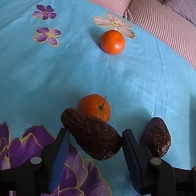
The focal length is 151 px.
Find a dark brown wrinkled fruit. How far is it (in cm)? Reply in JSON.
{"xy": [91, 140], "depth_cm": 10.6}
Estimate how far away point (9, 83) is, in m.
0.140
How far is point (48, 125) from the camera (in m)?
0.136
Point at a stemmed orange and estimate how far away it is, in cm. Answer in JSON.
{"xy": [94, 108], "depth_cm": 13.9}
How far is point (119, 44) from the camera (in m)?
0.207
